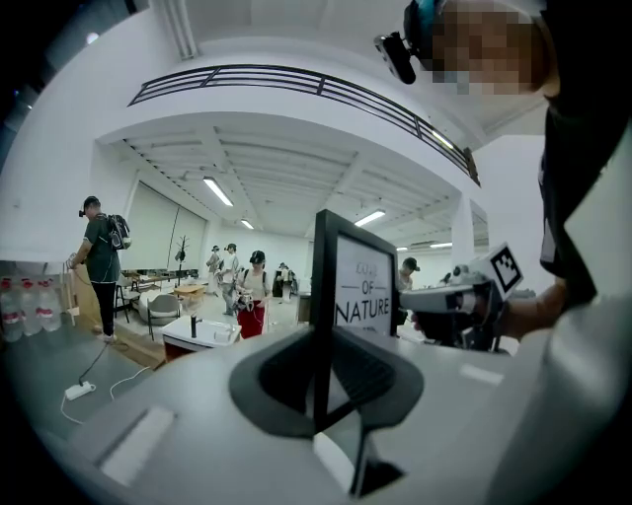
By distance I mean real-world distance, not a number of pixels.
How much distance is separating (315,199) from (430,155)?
240.4cm

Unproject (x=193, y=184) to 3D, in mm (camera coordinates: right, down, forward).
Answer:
(-3058, -1631, 2738)

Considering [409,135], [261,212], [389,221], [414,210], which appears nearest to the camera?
[409,135]

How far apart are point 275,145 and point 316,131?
31.89 inches

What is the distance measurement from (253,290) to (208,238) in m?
4.364

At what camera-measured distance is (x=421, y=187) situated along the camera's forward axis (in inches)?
83.93

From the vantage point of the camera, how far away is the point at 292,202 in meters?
3.589

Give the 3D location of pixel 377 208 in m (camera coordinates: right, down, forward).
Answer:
(1.330, -1.039, 3.292)

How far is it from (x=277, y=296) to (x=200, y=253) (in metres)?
3.272

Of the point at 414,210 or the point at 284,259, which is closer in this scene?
the point at 414,210

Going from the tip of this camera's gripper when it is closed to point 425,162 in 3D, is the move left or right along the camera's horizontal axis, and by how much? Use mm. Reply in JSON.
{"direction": "right", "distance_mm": 1203}

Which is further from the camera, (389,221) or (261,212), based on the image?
(261,212)

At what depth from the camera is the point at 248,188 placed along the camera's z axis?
2980 mm

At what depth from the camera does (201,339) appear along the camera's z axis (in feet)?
2.761

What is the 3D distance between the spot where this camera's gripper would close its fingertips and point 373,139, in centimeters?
167.1

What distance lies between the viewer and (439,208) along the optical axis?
2338 millimetres

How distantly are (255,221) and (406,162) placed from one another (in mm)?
4618

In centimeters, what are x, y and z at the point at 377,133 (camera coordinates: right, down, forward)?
(57.6, -121.4, 122.1)

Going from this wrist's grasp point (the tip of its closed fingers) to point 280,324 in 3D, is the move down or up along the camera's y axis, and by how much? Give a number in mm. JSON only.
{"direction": "down", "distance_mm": 1523}

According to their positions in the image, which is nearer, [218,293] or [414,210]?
[414,210]

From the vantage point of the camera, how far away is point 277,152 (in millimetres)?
1808

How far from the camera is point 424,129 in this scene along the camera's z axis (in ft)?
5.613

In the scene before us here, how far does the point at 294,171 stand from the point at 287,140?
68.5cm

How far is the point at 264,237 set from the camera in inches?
198.61

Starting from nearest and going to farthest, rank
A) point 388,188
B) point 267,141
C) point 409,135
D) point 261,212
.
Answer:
point 409,135 < point 267,141 < point 388,188 < point 261,212

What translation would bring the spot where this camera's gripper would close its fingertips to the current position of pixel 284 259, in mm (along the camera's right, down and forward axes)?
(-1286, 200, 5090)

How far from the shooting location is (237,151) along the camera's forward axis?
176.3 centimetres
